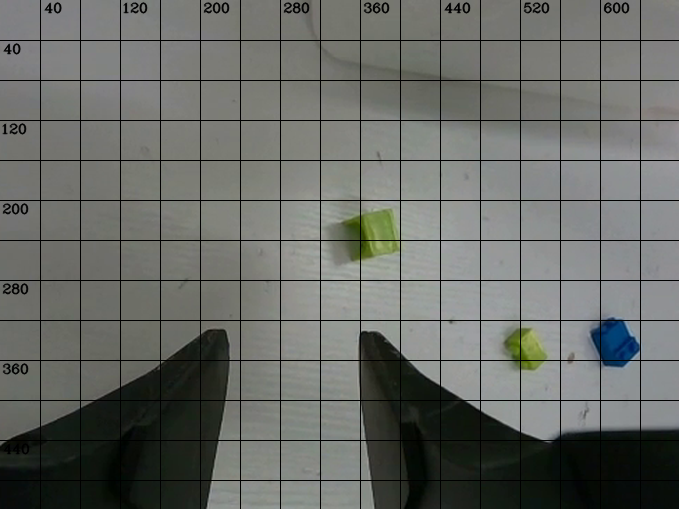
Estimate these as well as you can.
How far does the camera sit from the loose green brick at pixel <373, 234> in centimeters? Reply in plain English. Judging by eye, the loose green brick at pixel <373, 234> is 19.7 cm from the camera.
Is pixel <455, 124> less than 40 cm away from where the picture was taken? yes
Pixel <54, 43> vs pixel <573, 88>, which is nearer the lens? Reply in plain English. Between pixel <54, 43> and pixel <573, 88>, the lens is nearest to pixel <54, 43>.
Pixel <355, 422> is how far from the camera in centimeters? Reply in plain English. From the lens, pixel <355, 422> is about 20.1 cm away.
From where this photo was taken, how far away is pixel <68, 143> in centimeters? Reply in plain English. From where the picture was taken, pixel <68, 143> is about 16.9 cm away.
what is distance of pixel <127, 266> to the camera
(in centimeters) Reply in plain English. From where the picture was taken, pixel <127, 266> is about 17.2 cm away.
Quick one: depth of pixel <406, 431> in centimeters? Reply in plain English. Along the camera's viewing axis, pixel <406, 431> is 8.1 cm out.
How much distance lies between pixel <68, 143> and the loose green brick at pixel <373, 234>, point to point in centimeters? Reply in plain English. Between pixel <68, 143> and the loose green brick at pixel <373, 234>, the distance is 10.5 cm.
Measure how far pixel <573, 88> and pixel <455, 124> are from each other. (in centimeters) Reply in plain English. The distance of pixel <573, 88> from pixel <455, 124> is about 6.2 cm.
